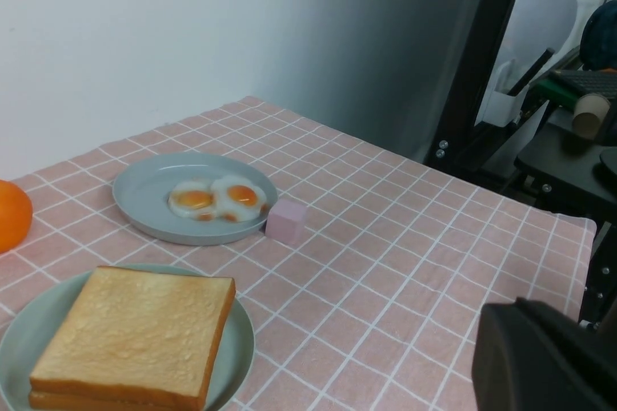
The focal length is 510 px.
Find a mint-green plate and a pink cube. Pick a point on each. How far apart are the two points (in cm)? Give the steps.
Mint-green plate: pixel (34, 326), depth: about 40.9 cm
Pink cube: pixel (285, 218), depth: about 57.6 cm
Difference in the image plane: about 20.6 cm
Depth difference = 57.6 - 40.9 = 16.7 cm
Total distance = sqrt(difference in the image plane^2 + depth difference^2) = sqrt(20.6^2 + 16.7^2) = 26.5 cm
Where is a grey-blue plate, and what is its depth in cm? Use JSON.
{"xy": [148, 178], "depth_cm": 65.0}
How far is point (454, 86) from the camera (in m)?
1.134
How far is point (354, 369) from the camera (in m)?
0.458
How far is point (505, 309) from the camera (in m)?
0.109
